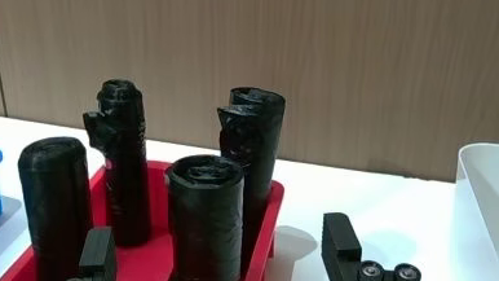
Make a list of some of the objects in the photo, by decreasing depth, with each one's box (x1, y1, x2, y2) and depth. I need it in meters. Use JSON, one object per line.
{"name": "black wrapped cylinder", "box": [83, 80, 151, 247], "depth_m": 0.444}
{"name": "black wrapped cylinder", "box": [218, 87, 286, 272], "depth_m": 0.408}

